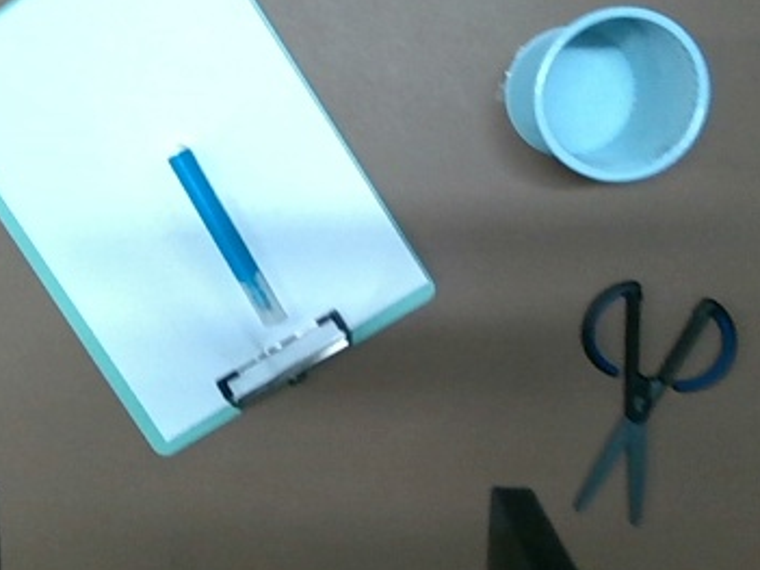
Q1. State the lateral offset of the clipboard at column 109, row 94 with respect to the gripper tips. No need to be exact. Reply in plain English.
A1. It's 114 millimeters to the left.

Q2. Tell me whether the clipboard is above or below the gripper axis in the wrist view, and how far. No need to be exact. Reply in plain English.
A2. That's 86 millimeters up, gripper frame.

